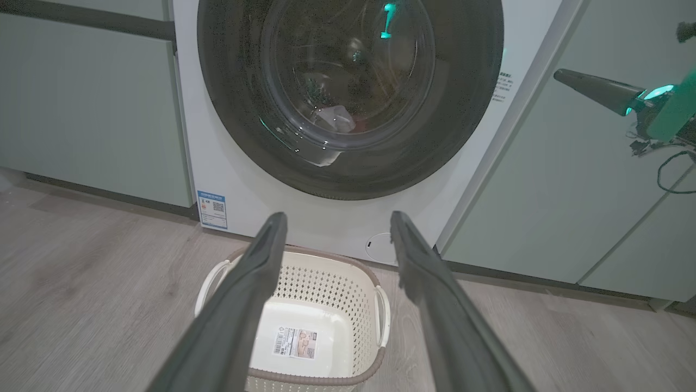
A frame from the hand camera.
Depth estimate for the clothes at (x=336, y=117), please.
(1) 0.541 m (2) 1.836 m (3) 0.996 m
(1)
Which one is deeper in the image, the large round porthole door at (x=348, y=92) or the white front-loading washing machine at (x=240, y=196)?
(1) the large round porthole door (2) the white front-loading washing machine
(2)
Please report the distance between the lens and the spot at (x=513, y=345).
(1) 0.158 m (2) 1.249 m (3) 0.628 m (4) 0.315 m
(3)
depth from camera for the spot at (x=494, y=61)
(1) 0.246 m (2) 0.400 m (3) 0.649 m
(2)
